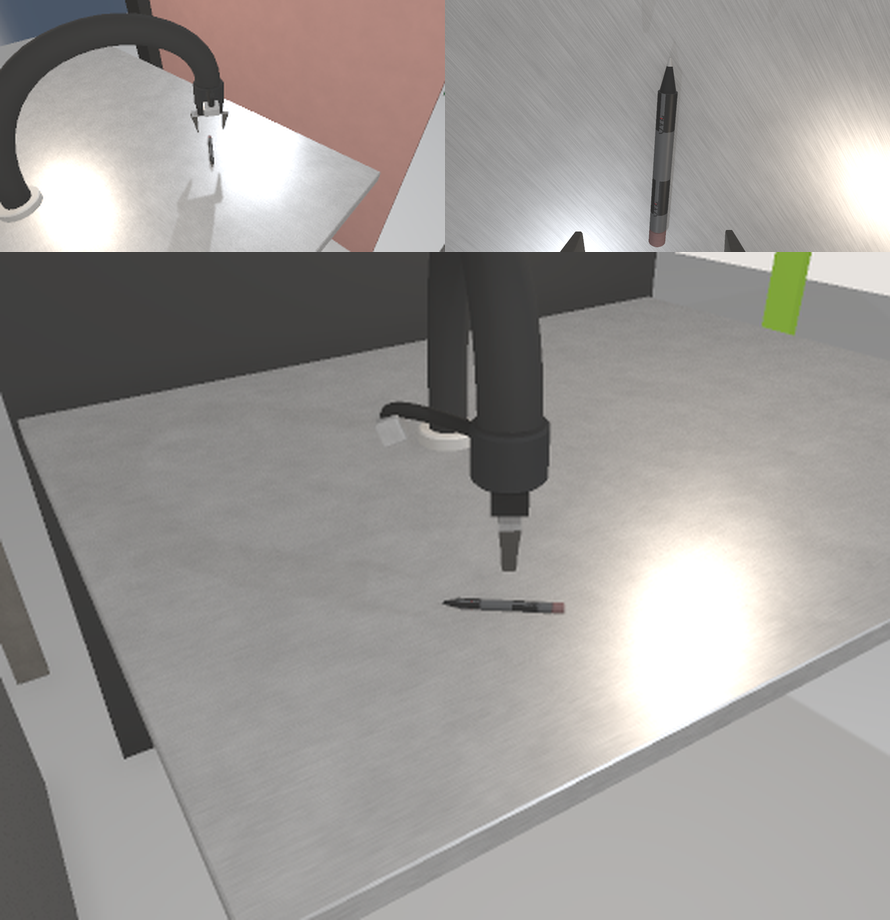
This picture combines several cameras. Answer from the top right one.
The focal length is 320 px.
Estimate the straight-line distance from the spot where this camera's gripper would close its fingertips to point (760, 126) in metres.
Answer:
0.101

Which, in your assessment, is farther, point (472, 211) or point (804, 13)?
point (472, 211)

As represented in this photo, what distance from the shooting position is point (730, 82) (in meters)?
0.189

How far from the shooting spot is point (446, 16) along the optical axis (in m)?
0.170

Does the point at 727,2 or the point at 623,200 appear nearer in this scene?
the point at 727,2

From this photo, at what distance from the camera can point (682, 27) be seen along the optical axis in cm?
17.7

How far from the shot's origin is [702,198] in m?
0.217

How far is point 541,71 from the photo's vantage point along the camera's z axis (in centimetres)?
18.2

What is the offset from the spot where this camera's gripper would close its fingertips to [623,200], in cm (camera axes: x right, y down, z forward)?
(-2.3, -0.1, 7.5)

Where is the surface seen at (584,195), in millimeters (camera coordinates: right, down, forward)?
(-55, 46, 213)

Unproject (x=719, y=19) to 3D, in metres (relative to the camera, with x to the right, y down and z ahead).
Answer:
(0.028, -0.058, 0.176)

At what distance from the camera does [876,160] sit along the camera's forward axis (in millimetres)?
212

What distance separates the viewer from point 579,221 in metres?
0.220

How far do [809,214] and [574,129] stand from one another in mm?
170

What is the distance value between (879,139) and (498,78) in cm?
23.5

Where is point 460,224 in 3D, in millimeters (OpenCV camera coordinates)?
(-140, 67, 218)

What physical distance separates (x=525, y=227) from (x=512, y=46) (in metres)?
0.122

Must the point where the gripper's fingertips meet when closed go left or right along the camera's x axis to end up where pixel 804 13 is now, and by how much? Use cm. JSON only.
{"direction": "right", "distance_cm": 8.1}

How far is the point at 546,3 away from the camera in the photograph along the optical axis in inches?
6.68

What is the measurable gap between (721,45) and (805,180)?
0.108 metres

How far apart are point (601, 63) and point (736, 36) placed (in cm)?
7.7

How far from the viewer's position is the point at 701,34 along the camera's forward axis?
0.585 feet

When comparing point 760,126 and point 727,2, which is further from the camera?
point 760,126

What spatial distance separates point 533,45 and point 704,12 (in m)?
0.096
